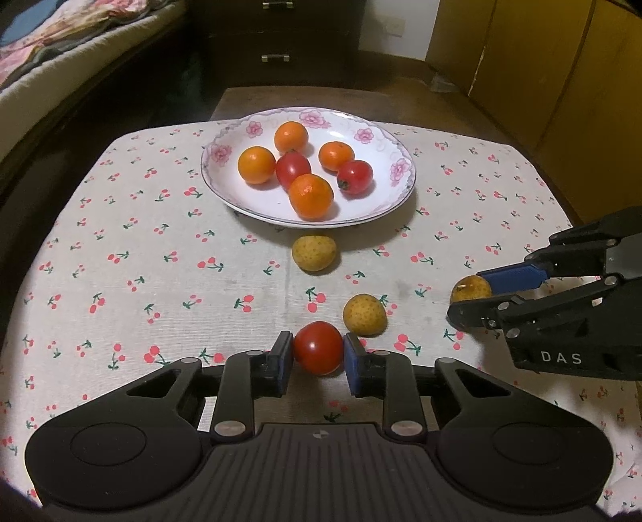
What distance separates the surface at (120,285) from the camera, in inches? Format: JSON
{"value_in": 7.3}
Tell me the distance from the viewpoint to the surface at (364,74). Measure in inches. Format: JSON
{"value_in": 46.1}
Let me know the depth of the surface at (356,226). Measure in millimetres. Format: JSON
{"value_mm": 241}
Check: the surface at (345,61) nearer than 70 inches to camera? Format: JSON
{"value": true}
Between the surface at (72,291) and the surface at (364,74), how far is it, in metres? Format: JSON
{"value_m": 1.423}
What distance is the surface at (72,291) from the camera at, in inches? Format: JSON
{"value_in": 6.9}
